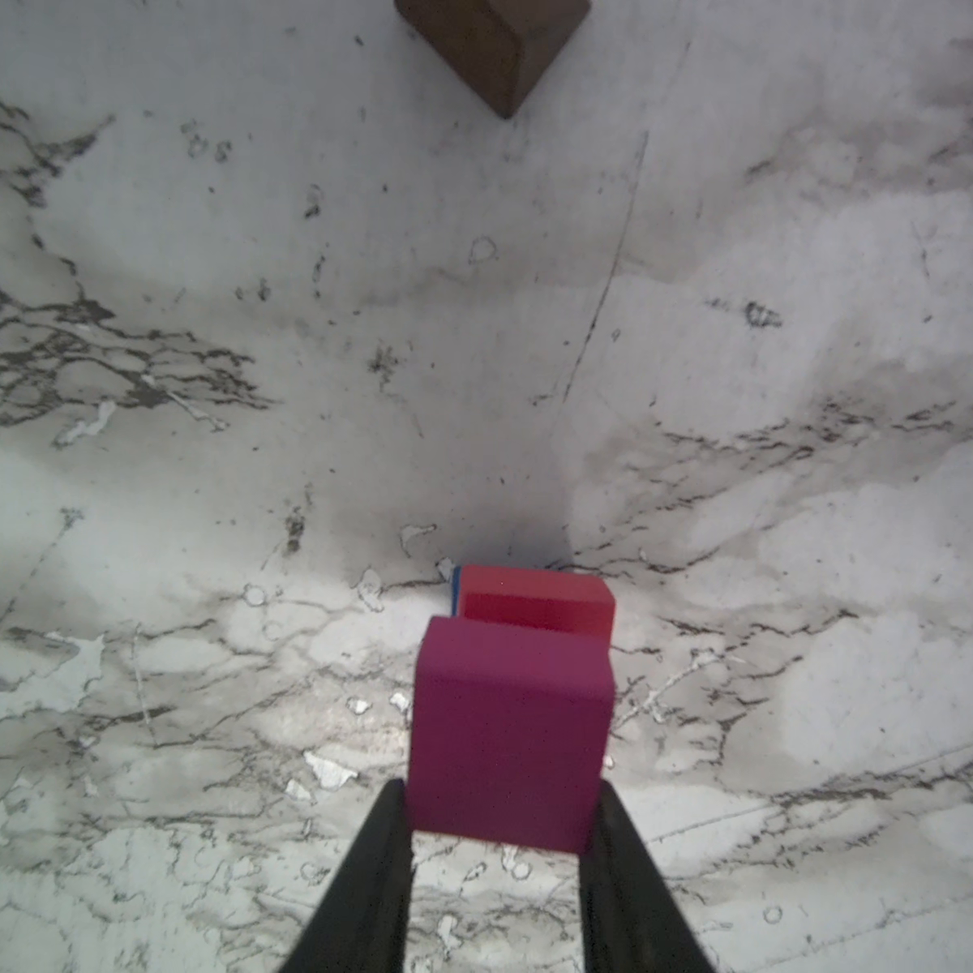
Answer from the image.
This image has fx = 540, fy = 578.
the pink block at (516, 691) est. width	29 mm
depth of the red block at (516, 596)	101 mm
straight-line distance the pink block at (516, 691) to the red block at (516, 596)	23 mm
